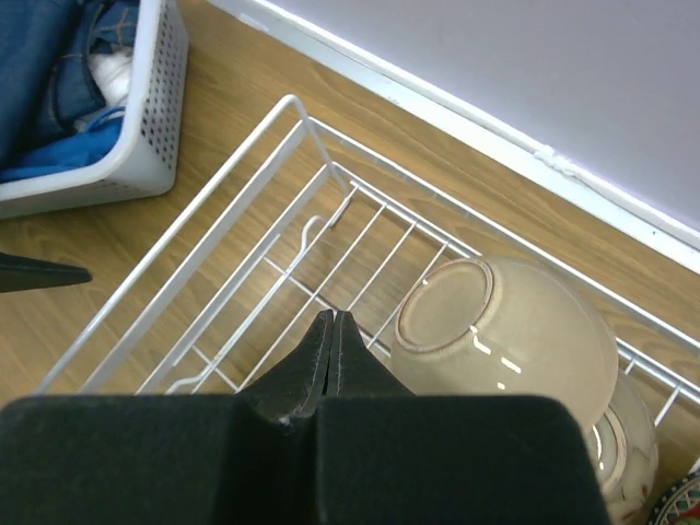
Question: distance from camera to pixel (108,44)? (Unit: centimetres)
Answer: 35.3 centimetres

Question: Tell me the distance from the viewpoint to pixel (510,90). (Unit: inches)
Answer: 12.9 inches

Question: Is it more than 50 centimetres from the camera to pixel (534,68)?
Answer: Nope

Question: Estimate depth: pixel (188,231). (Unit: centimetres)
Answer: 40.1 centimetres

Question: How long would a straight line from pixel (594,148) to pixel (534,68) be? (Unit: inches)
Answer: 3.0 inches

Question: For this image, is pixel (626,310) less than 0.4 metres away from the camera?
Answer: Yep

